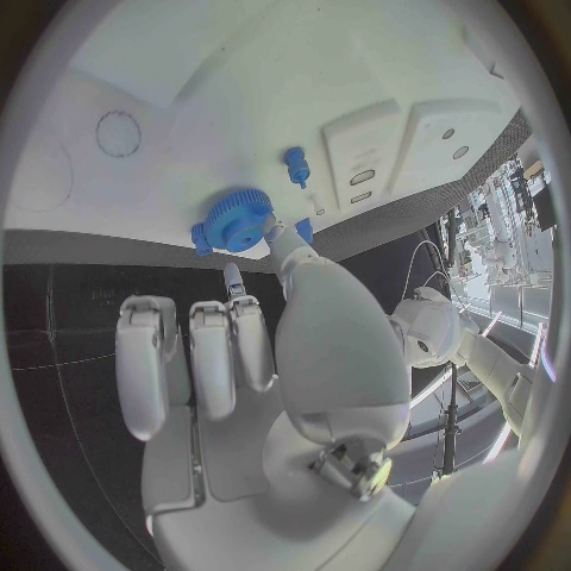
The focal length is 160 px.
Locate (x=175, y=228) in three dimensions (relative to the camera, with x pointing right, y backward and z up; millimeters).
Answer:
(-98, -127, 42)

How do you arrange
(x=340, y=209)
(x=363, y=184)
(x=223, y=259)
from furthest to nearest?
1. (x=223, y=259)
2. (x=340, y=209)
3. (x=363, y=184)

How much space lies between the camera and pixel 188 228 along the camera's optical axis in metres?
0.136

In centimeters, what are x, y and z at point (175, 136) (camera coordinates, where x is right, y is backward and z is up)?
(-5.2, -5.5, 5.9)

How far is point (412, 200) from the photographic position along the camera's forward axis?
199 millimetres

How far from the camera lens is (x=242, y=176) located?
10.1 cm

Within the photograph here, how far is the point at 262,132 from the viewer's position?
0.073m

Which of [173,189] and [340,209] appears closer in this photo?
[173,189]

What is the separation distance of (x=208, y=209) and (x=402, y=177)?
0.642ft

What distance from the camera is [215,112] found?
0.177 feet

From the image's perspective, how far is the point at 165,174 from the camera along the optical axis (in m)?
0.072

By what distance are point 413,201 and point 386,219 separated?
6.7cm

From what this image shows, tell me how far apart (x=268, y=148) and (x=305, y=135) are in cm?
2.4

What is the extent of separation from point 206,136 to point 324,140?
2.83 inches

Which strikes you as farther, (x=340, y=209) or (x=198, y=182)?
(x=340, y=209)

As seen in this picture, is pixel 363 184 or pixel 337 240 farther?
pixel 337 240

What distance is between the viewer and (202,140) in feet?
0.213

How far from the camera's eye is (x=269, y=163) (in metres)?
0.097

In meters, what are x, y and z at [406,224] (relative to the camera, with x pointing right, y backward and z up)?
(0.325, -0.327, 0.126)

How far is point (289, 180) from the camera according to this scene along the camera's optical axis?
119 mm

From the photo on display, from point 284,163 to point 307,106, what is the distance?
0.131 feet

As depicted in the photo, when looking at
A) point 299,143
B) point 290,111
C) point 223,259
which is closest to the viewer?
point 290,111

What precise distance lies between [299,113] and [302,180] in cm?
3.4
